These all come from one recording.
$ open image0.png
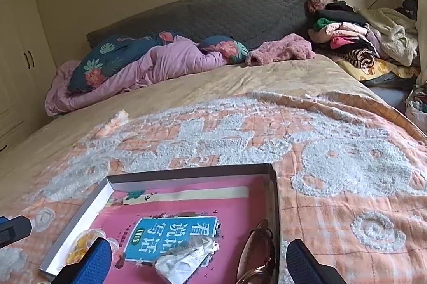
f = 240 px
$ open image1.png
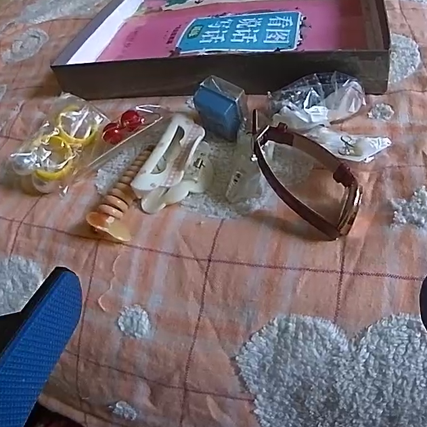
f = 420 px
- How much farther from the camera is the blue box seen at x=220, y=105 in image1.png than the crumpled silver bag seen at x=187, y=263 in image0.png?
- 4.4 cm
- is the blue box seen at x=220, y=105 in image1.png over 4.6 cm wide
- nope
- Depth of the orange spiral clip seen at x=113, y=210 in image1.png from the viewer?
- around 26.7 cm
